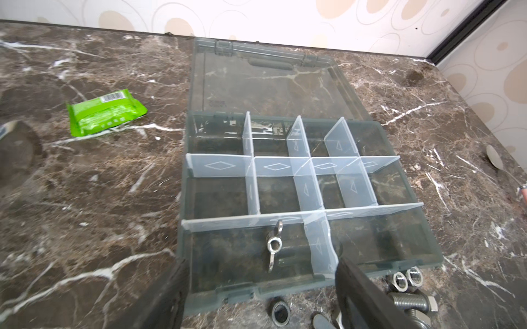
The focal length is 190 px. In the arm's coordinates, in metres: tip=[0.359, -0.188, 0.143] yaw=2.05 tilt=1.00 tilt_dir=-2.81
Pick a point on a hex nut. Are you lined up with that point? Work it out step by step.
Hex nut: pixel (432, 304)
Going straight down, the gripper lands at: (233, 274)
Offset right in the image ≈ 0.234 m
Offset up in the image ≈ -0.031 m
Image right, in the arm's axes = (cos(yaw), sin(yaw)) = (cos(2.05), sin(2.05)) = (-0.461, 0.887)
Image up, in the arm's axes = (-sin(yaw), cos(yaw)) = (-0.887, -0.461)
Move = offset right × image right + offset up × image up = 0.234 × (-0.461, 0.887) + (-0.031) × (-0.887, -0.461) = (-0.080, 0.222) m
Target = tip + move = (0.359, -0.188) + (-0.080, 0.222) = (0.279, 0.034) m
Length of the move = √((-0.080)² + 0.222²) = 0.236 m
Lined up (within 0.02 m)? 0.236 ≥ 0.02, so no
